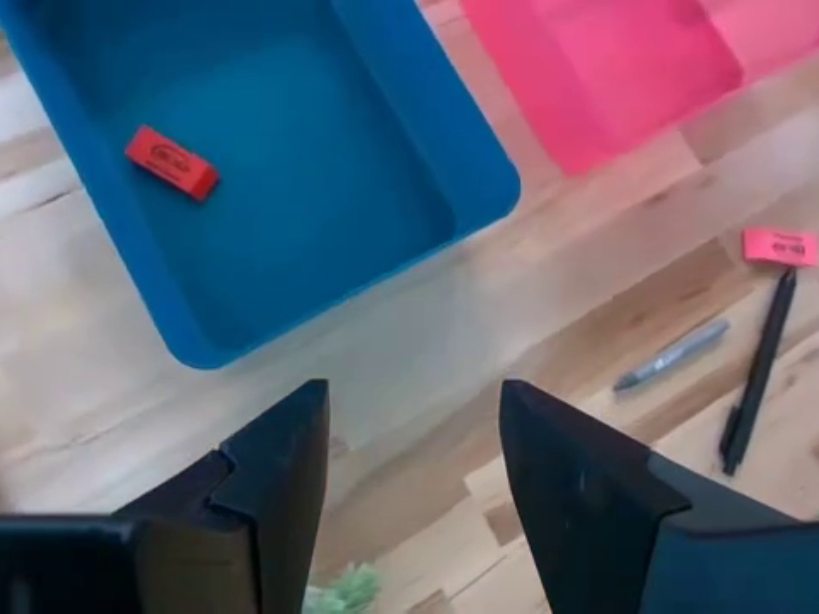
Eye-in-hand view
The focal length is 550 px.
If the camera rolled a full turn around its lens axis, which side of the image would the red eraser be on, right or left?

Left

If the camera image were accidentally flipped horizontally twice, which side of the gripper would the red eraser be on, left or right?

Left

